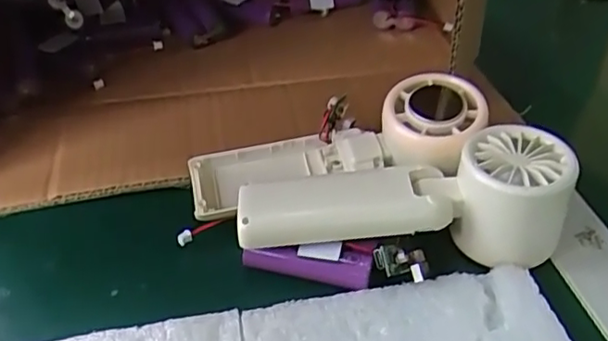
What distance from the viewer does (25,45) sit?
0.470m

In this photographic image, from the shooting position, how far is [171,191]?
366mm

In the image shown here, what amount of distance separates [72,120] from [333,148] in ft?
0.634

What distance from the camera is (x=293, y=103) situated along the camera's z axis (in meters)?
0.458

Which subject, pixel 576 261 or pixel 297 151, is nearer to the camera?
pixel 576 261

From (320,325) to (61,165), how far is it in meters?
0.195

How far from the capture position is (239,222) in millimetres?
300

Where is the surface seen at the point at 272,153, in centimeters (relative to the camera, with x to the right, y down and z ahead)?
(-1.9, -1.0, 35.7)

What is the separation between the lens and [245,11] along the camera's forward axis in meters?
0.512

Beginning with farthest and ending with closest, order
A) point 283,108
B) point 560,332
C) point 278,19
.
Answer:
point 278,19, point 283,108, point 560,332

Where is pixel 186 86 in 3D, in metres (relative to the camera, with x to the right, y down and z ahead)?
(-0.086, -0.062, 0.451)

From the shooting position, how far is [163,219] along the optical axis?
0.344m

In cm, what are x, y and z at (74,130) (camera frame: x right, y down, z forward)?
(-15.6, -2.7, 41.5)

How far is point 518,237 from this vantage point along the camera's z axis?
0.988 ft

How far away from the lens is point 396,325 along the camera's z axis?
27.5 cm

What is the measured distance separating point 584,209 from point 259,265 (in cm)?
18.2

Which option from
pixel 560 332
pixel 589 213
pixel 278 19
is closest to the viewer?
pixel 560 332

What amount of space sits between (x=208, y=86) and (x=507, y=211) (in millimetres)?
244

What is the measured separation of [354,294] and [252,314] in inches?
1.94

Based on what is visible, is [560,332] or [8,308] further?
[8,308]

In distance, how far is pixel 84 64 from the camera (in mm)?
449

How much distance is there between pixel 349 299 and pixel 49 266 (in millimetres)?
159

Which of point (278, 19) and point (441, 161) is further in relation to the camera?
point (278, 19)
